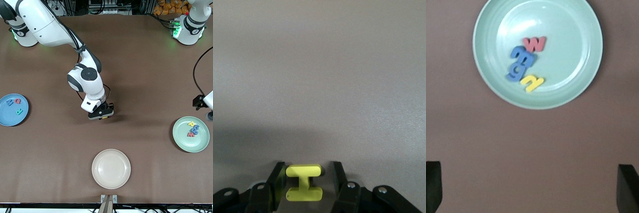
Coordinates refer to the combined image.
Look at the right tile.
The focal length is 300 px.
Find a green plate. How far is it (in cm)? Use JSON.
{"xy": [565, 28], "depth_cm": 46.6}
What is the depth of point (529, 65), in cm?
47.4
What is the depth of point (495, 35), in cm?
47.8
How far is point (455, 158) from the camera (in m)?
0.53
